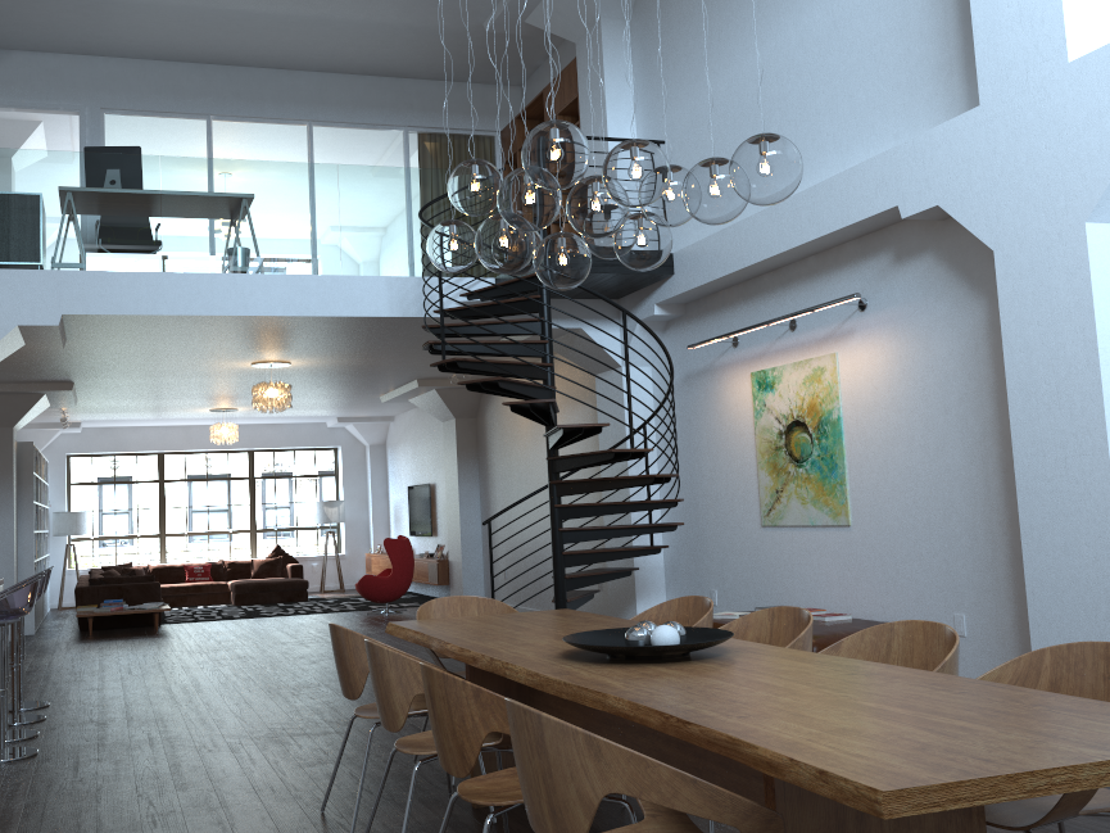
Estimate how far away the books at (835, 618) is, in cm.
758.3
